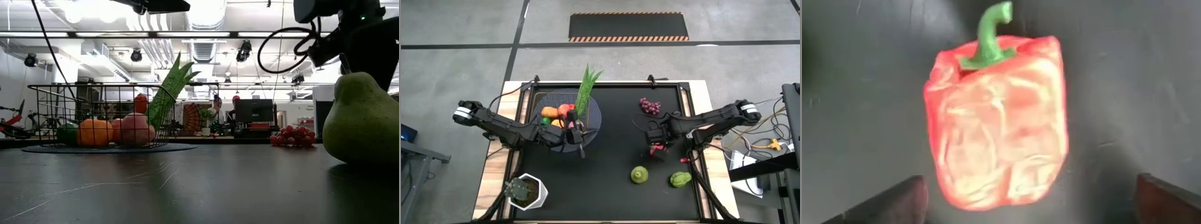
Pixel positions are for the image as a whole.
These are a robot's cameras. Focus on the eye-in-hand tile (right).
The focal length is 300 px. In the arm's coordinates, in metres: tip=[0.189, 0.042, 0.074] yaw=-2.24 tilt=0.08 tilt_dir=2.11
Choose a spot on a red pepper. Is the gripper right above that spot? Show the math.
Red pepper: pixel (997, 123)
Spot straight below the gripper: (1035, 165)
Gap right in the picture ≈ -0.016 m
Gap up in the picture ≈ 0.018 m
Picture right, in the arm's axes = (cos(yaw), sin(yaw)) = (cos(-2.24), sin(-2.24)) = (-0.620, -0.784)
Picture up, in the arm's axes = (-sin(yaw), cos(yaw)) = (0.784, -0.620)
Move = gap right × picture right + gap up × picture up = -0.016 × (-0.620, -0.784) + 0.018 × (0.784, -0.620) = (0.024, 0.001) m
Target = tip + move = (0.189, 0.042) + (0.024, 0.001) = (0.213, 0.043) m
Length of the move = √(0.024² + 0.001²) = 0.024 m
Lined up (within 0.02 m)? 0.024 ≥ 0.02, so no
